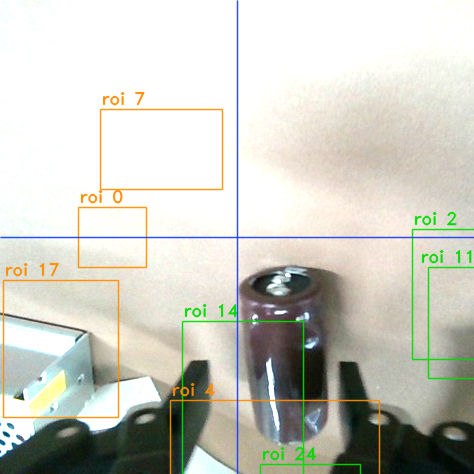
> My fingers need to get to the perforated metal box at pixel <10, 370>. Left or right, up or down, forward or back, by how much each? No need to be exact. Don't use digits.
four inches left, zero inches up, zero inches forward
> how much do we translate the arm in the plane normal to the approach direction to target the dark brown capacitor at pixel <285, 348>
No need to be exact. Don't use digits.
zero inches right, one inch up
